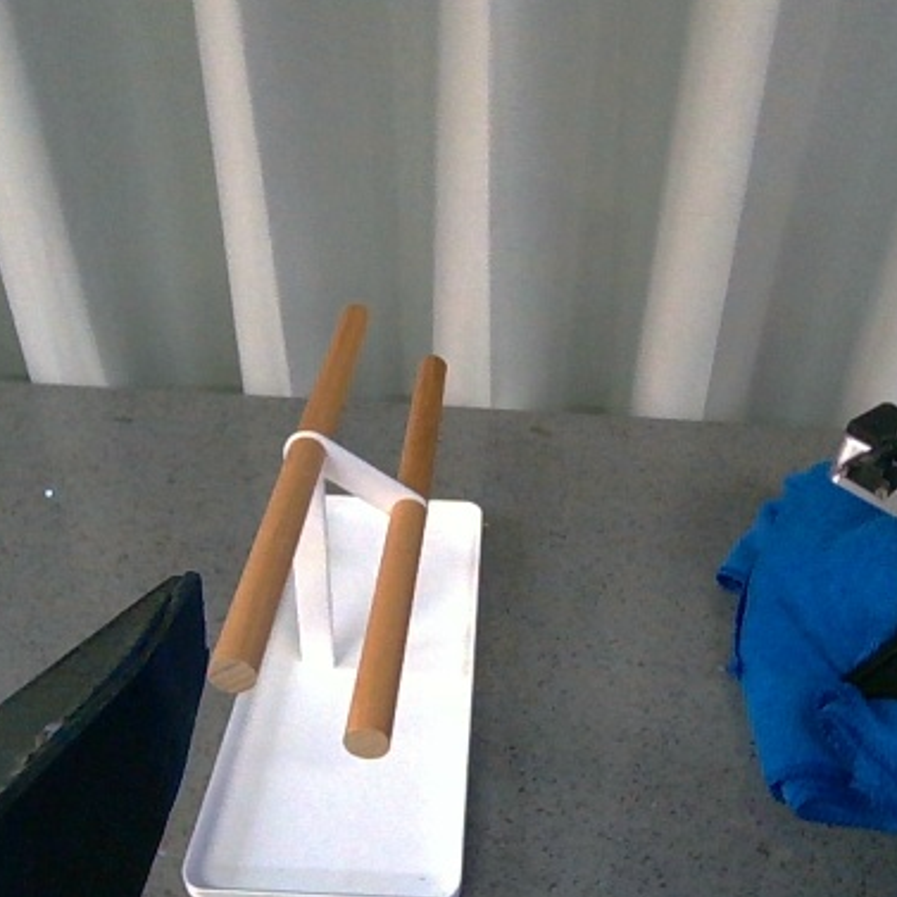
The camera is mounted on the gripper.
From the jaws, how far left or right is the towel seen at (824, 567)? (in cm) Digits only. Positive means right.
14.2

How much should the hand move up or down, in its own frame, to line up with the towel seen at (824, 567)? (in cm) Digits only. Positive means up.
-21.0

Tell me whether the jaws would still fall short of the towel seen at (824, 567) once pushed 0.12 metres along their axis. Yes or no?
Yes.

